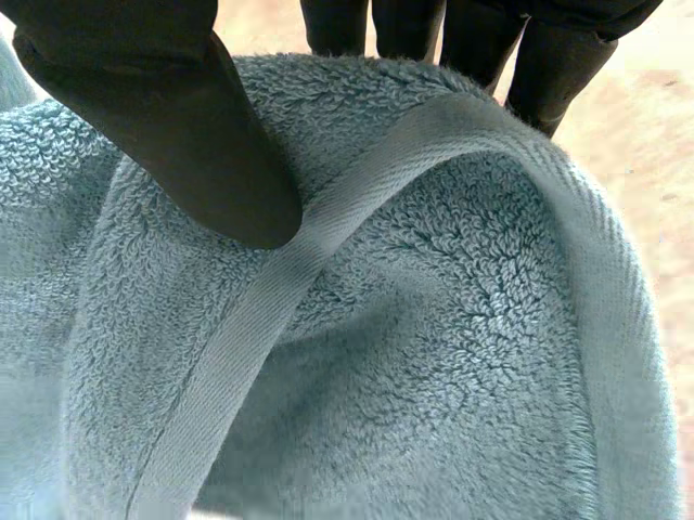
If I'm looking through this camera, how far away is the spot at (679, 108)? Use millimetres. 545 millimetres
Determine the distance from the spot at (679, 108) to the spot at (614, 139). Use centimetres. 8.0 centimetres
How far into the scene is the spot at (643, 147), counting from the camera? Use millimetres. 559 millimetres
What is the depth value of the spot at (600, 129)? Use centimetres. 57.3 centimetres
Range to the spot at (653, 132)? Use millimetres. 555 millimetres
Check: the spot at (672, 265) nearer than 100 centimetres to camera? Yep
